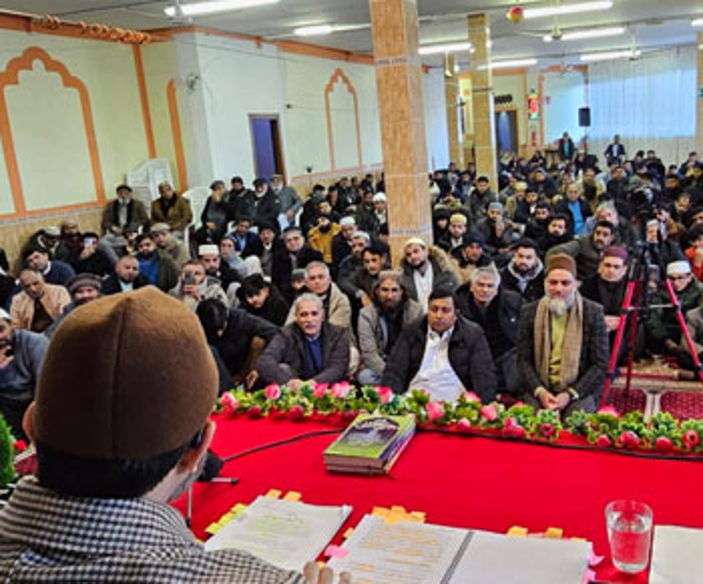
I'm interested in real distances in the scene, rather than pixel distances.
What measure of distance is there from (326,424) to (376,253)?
3.54 m

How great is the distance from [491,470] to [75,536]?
1.23m

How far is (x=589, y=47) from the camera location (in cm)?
1642

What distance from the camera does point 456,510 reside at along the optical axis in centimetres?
167

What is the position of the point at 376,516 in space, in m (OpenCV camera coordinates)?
(0.08, 0.54, 1.67)

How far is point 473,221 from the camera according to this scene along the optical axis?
839 cm

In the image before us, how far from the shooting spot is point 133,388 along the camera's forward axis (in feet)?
2.88

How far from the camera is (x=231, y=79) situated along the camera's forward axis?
39.3 feet

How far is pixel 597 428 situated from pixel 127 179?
1062 cm

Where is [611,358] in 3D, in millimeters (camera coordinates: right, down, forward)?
(1480, 373, 3659)

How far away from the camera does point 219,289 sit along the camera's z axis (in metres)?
5.44

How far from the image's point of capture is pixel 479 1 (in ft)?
31.6

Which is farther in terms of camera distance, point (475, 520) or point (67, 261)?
point (67, 261)

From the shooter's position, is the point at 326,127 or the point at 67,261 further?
the point at 326,127

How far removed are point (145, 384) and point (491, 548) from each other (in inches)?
36.8

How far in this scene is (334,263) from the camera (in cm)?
745

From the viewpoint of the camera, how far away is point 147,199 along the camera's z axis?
37.1 feet

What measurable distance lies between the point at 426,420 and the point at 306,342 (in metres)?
2.15

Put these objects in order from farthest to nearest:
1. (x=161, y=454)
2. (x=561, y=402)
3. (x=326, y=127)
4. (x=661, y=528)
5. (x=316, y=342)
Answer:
1. (x=326, y=127)
2. (x=316, y=342)
3. (x=561, y=402)
4. (x=661, y=528)
5. (x=161, y=454)

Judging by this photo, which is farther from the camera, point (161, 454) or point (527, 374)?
point (527, 374)

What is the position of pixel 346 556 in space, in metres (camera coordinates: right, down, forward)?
(0.01, 0.58, 1.54)

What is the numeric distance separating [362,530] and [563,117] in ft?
68.6

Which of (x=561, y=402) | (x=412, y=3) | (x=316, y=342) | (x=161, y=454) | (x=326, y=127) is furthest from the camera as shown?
(x=326, y=127)
